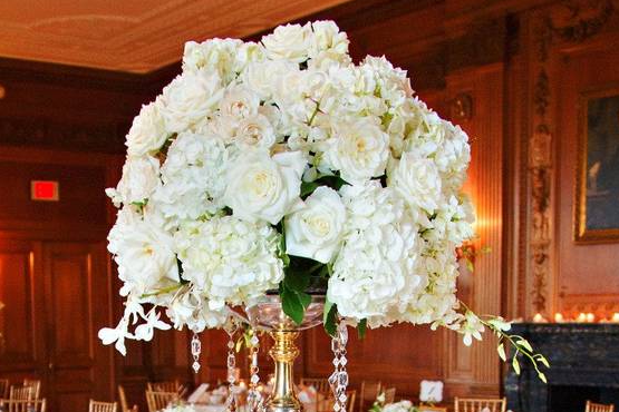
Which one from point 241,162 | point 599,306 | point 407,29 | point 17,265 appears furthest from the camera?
point 17,265

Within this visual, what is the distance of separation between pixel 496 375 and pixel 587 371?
942 mm

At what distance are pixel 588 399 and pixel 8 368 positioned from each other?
7149mm

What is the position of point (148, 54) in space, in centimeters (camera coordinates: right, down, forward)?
(-215, -203, 1154)

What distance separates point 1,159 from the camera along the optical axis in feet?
36.9

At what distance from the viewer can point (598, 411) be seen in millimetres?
7033

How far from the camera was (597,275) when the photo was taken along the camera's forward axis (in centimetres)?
760

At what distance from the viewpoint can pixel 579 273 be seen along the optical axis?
7.72 m

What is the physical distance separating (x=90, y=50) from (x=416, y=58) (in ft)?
15.0

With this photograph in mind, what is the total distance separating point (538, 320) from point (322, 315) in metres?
6.63

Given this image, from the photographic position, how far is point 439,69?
9089 millimetres

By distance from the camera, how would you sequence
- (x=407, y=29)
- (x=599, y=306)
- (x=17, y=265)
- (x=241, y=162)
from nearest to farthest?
1. (x=241, y=162)
2. (x=599, y=306)
3. (x=407, y=29)
4. (x=17, y=265)

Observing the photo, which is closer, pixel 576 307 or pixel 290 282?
pixel 290 282

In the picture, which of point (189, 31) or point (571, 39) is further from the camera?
point (189, 31)

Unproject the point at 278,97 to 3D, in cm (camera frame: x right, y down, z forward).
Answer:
(-6, -20, 159)

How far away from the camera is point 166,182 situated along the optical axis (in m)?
1.53

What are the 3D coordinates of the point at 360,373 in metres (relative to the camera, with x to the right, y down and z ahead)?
(0.58, 1.89, 9.58)

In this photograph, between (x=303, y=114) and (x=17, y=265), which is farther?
(x=17, y=265)

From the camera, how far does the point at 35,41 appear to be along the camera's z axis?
10.9m

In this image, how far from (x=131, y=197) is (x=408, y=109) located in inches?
21.6

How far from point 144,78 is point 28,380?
14.8 feet

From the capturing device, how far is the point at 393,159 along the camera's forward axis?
5.23 ft

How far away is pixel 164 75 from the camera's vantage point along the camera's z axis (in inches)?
474
